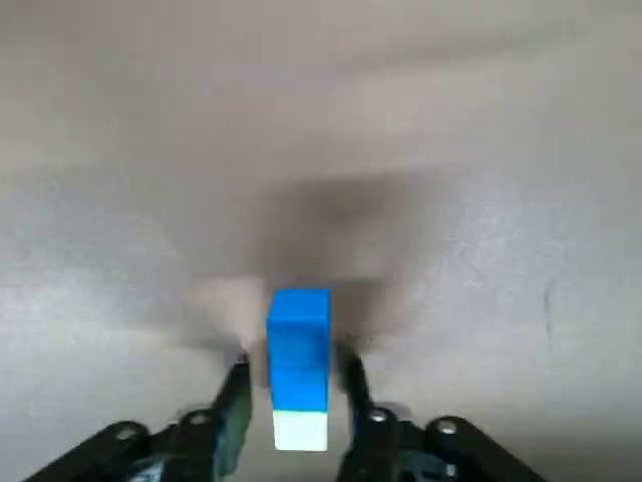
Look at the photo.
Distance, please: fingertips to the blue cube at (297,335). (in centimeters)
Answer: Estimated at 4.3 centimeters.
